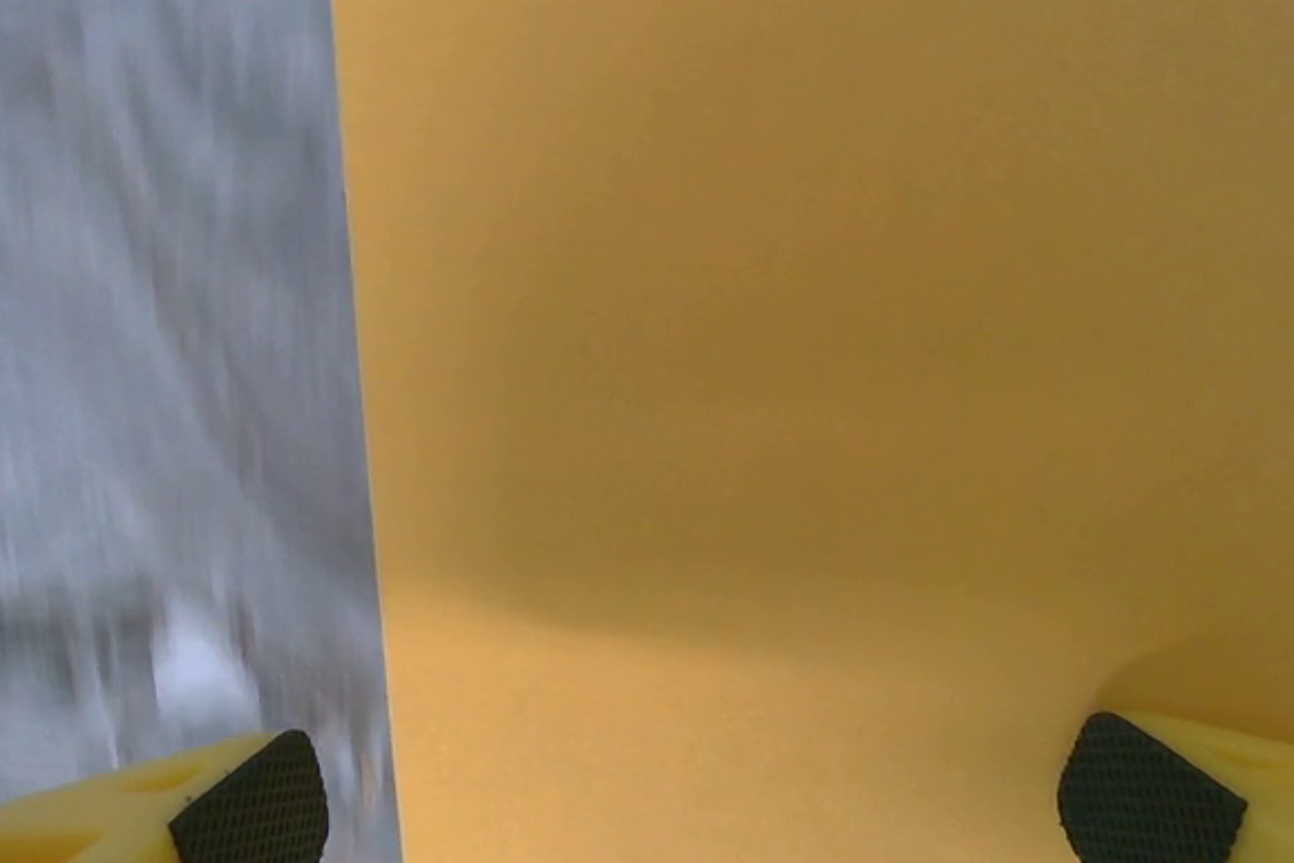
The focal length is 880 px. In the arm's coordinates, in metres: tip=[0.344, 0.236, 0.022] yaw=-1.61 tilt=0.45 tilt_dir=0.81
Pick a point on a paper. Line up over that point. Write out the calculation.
Paper: at (868, 345)
Spot straight below the gripper: (734, 716)
Error right in the picture: about 0.015 m
Error up in the picture: about 0.044 m
Picture right, in the arm's axes = (cos(yaw), sin(yaw)) = (cos(-1.61), sin(-1.61)) = (-0.039, -0.999)
Picture up, in the arm's axes = (-sin(yaw), cos(yaw)) = (0.999, -0.039)
Move = error right * picture right + error up * picture up = 0.015 * (-0.039, -0.999) + 0.044 * (0.999, -0.039) = (0.043, -0.017) m
New position = tip + move = (0.344, 0.236) + (0.043, -0.017) = (0.387, 0.219) m
Distance to move = sqrt(0.043^2 + (-0.017)^2) = 0.046 m
Lined up before moving (within 0.02 m)? 0.046 >= 0.02, so no
